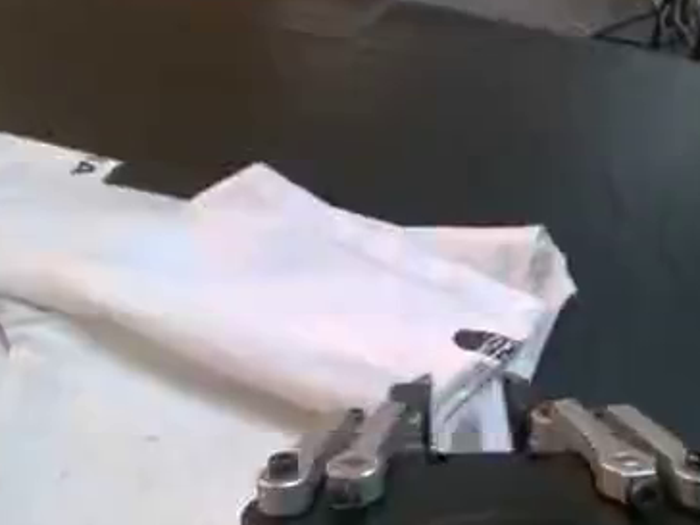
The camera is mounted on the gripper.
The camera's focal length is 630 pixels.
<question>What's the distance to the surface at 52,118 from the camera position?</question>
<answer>About 43.8 centimetres from the camera.</answer>
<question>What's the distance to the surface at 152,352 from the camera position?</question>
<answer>About 27.1 centimetres from the camera.</answer>
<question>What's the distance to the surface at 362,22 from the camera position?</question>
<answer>About 55.7 centimetres from the camera.</answer>
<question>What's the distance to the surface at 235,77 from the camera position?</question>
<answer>About 48.1 centimetres from the camera.</answer>
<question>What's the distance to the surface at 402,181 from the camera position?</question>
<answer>About 38.5 centimetres from the camera.</answer>
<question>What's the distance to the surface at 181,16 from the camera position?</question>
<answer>About 56.2 centimetres from the camera.</answer>
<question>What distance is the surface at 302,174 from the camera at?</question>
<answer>Looks like 39.2 centimetres.</answer>
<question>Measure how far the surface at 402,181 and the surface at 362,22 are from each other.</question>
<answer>The distance is about 23.9 centimetres.</answer>
